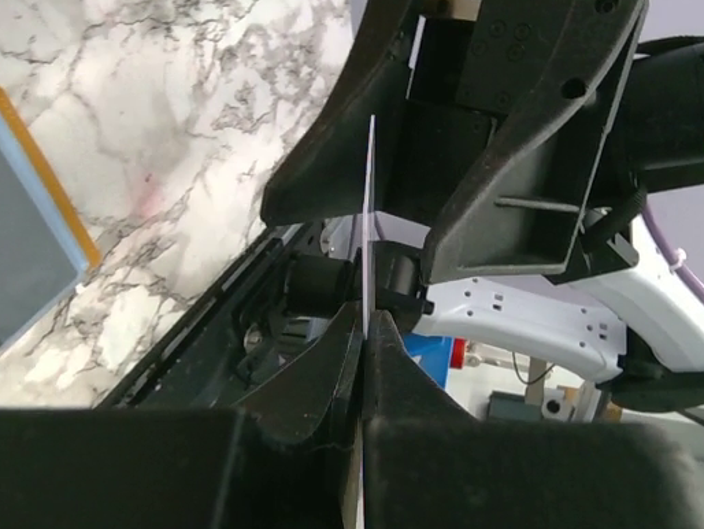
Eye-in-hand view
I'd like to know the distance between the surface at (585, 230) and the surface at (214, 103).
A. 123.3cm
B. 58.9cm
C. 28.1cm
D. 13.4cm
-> C.
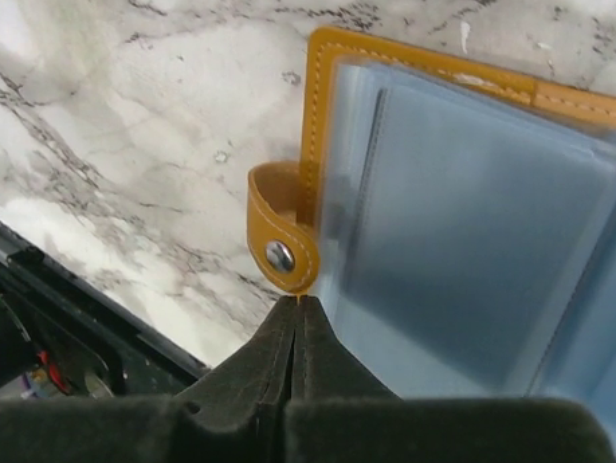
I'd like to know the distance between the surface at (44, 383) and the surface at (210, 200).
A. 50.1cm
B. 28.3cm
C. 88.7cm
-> B.
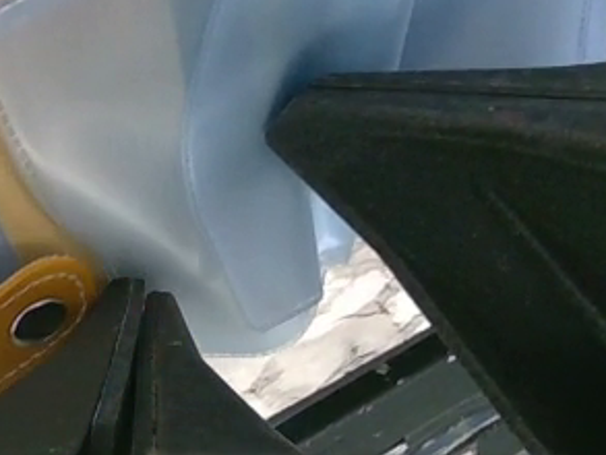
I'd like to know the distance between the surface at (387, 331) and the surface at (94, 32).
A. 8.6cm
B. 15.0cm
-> B.
